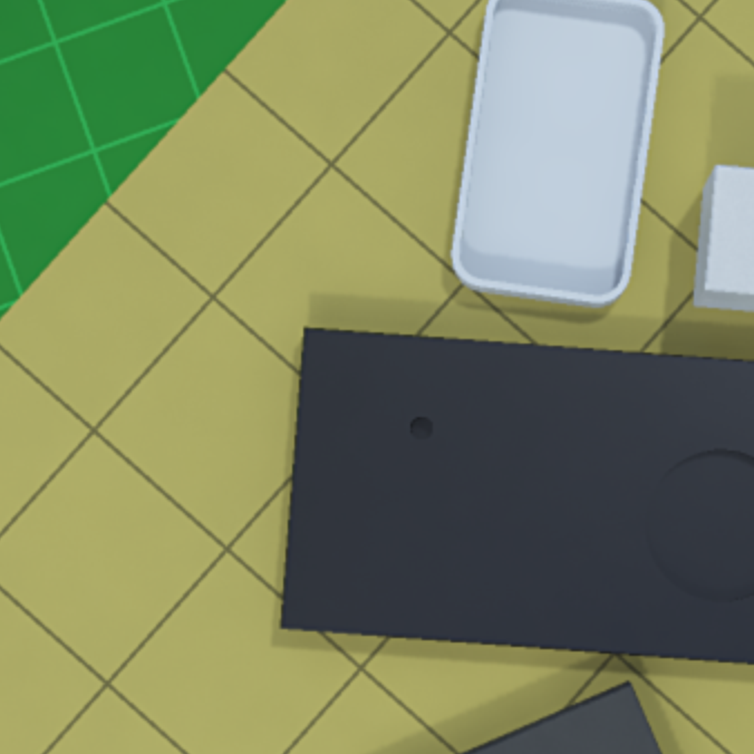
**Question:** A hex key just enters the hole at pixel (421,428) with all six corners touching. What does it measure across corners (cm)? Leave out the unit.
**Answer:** 0.6

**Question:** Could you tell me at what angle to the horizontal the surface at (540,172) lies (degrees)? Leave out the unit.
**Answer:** 0

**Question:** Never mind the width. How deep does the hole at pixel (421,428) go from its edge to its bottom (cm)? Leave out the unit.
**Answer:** 0.5

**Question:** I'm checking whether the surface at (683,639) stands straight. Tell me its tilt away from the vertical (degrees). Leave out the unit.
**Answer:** 90

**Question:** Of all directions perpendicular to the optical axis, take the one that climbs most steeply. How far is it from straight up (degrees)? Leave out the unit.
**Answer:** 83

